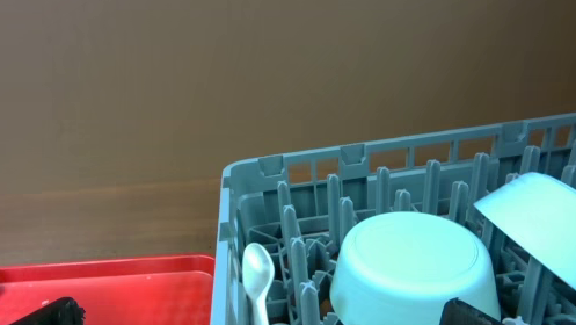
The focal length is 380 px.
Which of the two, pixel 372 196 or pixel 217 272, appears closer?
pixel 217 272

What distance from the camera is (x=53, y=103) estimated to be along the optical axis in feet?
1.974

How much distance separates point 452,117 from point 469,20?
14.0 cm

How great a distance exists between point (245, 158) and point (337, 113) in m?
0.169

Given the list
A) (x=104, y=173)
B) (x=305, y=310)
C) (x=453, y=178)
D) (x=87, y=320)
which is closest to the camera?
(x=305, y=310)

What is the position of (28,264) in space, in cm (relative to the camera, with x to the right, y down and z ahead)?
(-33.7, 13.2, 45.7)

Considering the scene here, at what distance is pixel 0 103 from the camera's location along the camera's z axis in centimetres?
60.2

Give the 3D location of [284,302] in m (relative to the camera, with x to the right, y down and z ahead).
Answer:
(-0.003, 0.126, 0.334)

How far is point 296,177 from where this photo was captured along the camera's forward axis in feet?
1.472

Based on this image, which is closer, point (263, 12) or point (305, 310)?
point (305, 310)

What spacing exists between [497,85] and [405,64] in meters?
0.144

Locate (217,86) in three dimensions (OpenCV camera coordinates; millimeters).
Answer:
(-112, -119, 589)

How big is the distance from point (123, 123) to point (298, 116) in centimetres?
29.1

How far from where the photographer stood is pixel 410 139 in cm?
44.1

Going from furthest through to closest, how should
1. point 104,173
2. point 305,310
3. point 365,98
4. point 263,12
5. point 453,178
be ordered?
1. point 104,173
2. point 365,98
3. point 263,12
4. point 453,178
5. point 305,310

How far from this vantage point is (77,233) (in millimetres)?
515

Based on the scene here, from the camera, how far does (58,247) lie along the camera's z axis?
1.596ft

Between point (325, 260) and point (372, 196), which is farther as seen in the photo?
point (372, 196)

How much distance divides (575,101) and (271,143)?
0.462 meters

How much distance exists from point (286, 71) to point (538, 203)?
39.8 cm

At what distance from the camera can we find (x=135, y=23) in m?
0.556

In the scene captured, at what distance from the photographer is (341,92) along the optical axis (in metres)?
0.592

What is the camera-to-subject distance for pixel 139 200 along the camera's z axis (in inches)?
23.57
